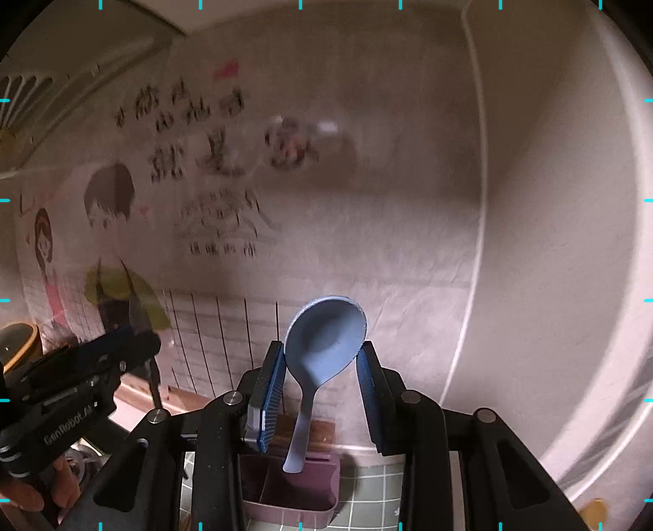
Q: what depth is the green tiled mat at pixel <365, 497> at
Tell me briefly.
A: I'd say 28.3 centimeters.
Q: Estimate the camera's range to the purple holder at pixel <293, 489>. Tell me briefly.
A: Around 25.1 centimeters.
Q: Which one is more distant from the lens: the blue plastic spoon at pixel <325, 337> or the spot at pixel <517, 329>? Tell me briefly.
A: The spot at pixel <517, 329> is deeper.
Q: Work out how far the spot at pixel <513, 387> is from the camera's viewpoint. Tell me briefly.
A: I'd estimate 14.8 centimeters.
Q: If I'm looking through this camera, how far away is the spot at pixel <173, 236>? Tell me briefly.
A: Around 29.6 centimeters.
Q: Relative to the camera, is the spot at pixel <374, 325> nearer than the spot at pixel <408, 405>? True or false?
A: False.
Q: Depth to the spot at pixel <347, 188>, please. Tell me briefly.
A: About 25.4 centimeters.
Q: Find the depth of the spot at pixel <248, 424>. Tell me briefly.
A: It's roughly 6.5 centimeters from the lens.
